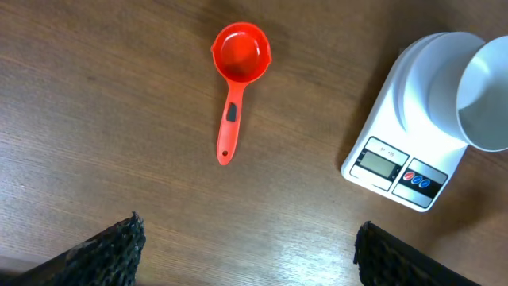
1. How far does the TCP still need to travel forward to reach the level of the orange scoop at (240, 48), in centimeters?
22
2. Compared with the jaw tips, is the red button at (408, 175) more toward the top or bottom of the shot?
top
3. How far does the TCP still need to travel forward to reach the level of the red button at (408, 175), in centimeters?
22
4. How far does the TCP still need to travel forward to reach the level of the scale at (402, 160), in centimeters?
22
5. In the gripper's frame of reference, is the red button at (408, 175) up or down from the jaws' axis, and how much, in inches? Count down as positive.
5
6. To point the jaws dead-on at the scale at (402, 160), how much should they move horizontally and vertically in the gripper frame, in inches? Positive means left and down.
[-8, 4]
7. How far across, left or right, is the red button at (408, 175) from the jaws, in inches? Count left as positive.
-8
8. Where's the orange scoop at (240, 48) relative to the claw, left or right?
left
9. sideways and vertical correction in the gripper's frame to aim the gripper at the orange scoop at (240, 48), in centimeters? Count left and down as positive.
[1, -4]
